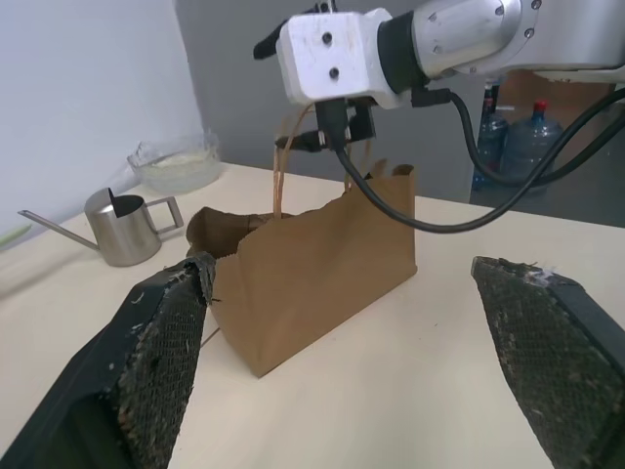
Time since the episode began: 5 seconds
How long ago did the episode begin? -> The episode began 5 seconds ago.
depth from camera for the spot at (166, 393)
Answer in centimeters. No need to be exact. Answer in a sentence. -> The spot at (166, 393) lies at roughly 7 centimeters from the camera.
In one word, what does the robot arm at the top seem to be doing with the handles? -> Grasping
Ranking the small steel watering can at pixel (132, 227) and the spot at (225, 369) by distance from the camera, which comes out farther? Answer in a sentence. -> When the small steel watering can at pixel (132, 227) and the spot at (225, 369) are compared by camera distance, the farther is the small steel watering can at pixel (132, 227).
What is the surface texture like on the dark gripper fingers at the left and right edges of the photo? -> Rough and worn
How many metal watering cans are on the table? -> There is one metal watering can on the table.
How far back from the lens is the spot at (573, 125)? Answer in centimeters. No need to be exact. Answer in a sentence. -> The camera depth at the spot at (573, 125) is 24 centimeters.
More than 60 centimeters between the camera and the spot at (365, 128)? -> no
